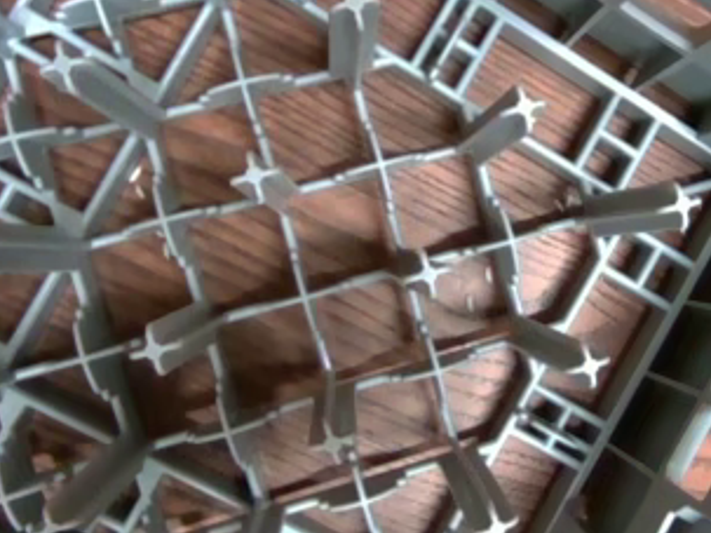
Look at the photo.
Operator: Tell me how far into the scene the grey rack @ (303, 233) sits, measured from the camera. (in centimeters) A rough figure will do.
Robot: 29 centimeters or so.
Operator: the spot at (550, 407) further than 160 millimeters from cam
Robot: Yes
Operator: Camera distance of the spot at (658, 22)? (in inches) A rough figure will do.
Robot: Close to 9 inches.
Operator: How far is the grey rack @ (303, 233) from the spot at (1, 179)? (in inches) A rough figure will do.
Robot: That's roughly 4 inches.
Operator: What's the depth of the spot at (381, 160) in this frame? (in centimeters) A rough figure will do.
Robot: Its depth is about 29 centimeters.
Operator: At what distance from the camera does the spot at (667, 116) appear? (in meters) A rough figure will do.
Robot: Close to 0.28 meters.
